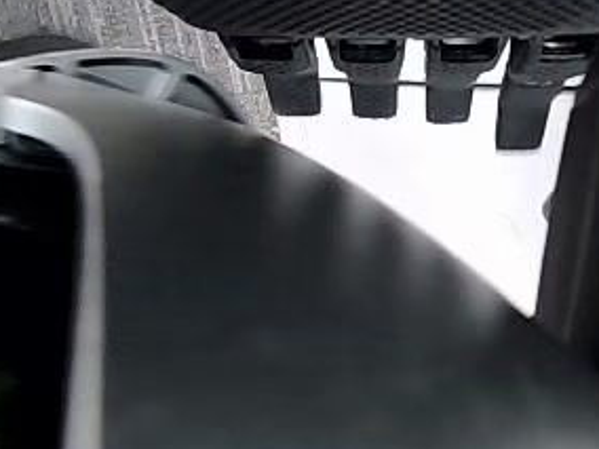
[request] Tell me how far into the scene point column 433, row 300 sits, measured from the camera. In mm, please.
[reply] 64 millimeters
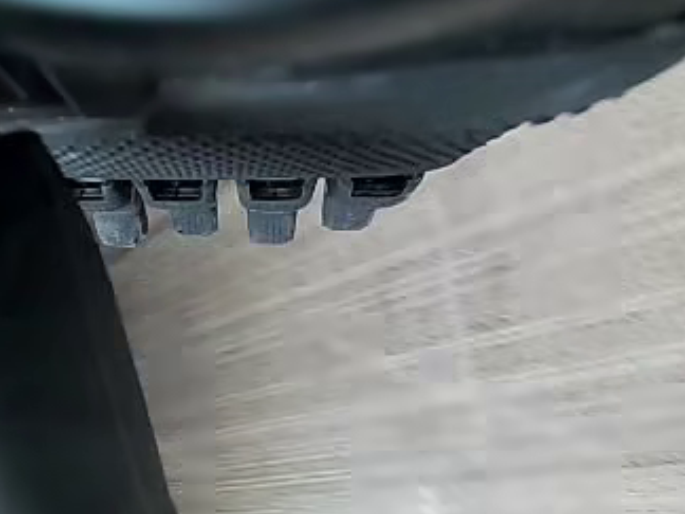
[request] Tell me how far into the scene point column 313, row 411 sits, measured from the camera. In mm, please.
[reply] 784 millimeters
